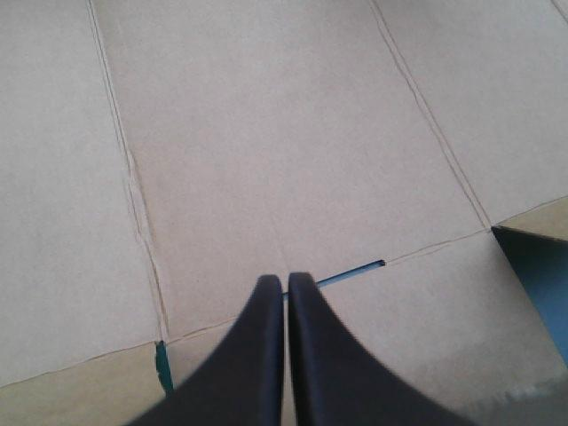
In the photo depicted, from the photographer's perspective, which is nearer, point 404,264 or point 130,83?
point 404,264

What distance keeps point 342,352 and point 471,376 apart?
0.559ft

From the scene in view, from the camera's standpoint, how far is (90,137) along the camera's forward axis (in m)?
0.272

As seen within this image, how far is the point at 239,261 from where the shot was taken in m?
0.240

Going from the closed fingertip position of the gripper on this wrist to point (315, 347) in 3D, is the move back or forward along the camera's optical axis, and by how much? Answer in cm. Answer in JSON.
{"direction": "back", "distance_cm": 3.9}

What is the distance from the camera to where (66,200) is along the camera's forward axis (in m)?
0.256

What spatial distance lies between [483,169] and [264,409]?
0.234m

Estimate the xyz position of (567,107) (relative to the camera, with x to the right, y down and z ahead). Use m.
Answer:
(0.176, -0.051, 0.272)

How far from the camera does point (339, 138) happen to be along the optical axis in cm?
26.8

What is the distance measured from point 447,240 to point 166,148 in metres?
0.172

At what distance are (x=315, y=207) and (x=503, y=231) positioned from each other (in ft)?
0.333

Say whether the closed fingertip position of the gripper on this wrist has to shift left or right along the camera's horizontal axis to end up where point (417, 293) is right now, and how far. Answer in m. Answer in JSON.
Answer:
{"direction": "right", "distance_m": 0.070}

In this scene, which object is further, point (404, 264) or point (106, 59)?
point (106, 59)

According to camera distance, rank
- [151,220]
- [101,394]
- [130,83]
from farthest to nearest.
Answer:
[130,83] → [151,220] → [101,394]

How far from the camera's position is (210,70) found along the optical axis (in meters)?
0.290

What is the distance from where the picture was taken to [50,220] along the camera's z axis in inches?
9.91

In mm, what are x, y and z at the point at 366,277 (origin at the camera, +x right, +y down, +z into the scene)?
(46, 46, 235)

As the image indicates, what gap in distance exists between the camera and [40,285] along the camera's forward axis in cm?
23.8

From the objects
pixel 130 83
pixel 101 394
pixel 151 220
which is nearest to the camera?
pixel 101 394

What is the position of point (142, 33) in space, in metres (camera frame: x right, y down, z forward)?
(-0.095, -0.109, 0.304)

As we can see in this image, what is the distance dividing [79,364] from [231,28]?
0.225m

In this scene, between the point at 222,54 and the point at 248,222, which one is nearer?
the point at 248,222

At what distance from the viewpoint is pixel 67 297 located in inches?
9.24

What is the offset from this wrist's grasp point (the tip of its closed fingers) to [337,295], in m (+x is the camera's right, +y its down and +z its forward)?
(0.029, 0.023, 0.112)

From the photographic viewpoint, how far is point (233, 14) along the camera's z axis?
308 millimetres

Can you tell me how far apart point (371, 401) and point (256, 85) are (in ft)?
0.803

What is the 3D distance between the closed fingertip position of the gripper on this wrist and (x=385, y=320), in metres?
0.123
